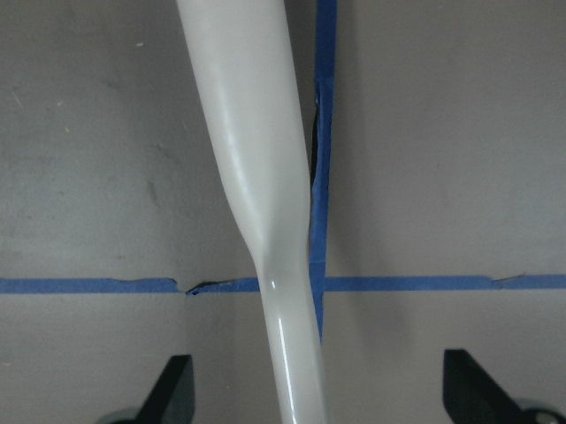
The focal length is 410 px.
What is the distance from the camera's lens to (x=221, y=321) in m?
0.26

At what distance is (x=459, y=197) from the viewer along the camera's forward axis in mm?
233

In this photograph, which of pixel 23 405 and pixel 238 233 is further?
pixel 23 405

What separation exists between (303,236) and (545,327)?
0.630ft

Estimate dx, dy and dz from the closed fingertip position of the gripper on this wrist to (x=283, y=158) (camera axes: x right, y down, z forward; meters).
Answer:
(-0.013, -0.080, 0.008)

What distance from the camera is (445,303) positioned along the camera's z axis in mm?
256

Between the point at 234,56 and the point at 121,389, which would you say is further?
the point at 121,389

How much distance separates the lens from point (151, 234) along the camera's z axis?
0.771 ft

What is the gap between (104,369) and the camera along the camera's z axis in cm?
26.5

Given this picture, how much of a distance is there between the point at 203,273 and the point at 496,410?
17.1 centimetres

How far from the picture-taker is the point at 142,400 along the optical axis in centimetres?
27.5

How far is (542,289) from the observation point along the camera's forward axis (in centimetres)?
25.5

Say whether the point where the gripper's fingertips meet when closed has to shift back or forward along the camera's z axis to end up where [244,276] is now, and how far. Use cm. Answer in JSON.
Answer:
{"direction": "forward", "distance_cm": 8.5}

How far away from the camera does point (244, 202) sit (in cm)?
17.3

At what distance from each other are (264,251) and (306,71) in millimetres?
94

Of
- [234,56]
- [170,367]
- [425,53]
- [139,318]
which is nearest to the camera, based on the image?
[170,367]

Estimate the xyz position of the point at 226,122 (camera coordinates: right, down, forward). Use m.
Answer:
(-0.023, -0.036, 0.164)

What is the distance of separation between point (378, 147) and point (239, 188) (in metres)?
0.09

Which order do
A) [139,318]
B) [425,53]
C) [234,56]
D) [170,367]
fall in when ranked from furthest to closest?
[139,318] → [425,53] → [234,56] → [170,367]

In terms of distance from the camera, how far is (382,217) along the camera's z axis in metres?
0.23

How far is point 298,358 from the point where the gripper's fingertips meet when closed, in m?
0.02

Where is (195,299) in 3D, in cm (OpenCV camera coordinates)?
(-5.4, 5.3, 25.0)

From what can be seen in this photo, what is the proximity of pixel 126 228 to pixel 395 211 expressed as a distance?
0.15m

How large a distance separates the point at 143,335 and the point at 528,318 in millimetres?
245

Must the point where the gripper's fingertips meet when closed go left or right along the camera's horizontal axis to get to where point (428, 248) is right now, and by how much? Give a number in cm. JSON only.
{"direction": "right", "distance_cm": 7.3}

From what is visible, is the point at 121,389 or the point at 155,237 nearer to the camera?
the point at 155,237

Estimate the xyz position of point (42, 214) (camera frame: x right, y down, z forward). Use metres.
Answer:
(-0.135, 0.000, 0.229)
